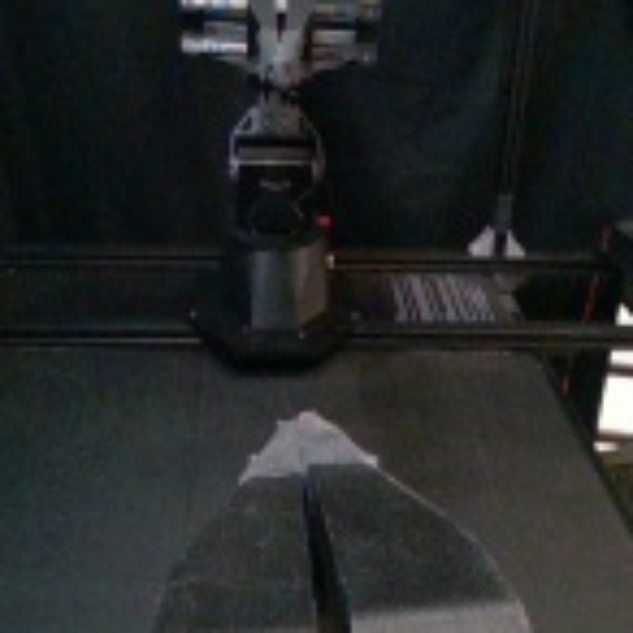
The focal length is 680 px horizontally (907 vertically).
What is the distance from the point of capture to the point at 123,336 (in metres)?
0.784

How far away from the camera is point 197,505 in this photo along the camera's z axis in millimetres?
595

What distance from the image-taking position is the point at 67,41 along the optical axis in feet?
2.866

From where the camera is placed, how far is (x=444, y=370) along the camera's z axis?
786 millimetres

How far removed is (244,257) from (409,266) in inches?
12.01

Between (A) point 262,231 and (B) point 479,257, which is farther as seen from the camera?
(B) point 479,257

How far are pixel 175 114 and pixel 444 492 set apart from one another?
529 mm

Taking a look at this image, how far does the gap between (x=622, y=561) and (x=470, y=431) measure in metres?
0.173

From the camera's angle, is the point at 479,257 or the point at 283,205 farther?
the point at 479,257

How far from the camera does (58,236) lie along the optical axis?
0.954 metres

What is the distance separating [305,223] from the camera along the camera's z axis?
2.554ft

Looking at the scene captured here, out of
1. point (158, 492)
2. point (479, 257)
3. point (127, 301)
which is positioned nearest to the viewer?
point (158, 492)

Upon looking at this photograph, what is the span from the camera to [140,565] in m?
0.538

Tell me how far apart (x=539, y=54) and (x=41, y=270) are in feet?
2.338

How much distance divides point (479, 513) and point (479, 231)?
18.62 inches

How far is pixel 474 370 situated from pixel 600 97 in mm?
394

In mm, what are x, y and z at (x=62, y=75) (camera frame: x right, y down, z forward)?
(-336, -238, 886)

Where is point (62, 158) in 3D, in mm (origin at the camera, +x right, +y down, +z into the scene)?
(-349, -163, 920)

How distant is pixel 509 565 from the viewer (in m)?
0.573

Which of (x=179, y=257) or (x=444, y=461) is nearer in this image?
(x=444, y=461)

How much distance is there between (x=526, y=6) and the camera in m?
0.916

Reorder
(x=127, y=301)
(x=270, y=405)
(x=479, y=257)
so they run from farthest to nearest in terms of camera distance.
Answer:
(x=479, y=257)
(x=127, y=301)
(x=270, y=405)

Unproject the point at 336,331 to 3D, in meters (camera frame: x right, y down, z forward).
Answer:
(0.022, 0.014, 0.789)
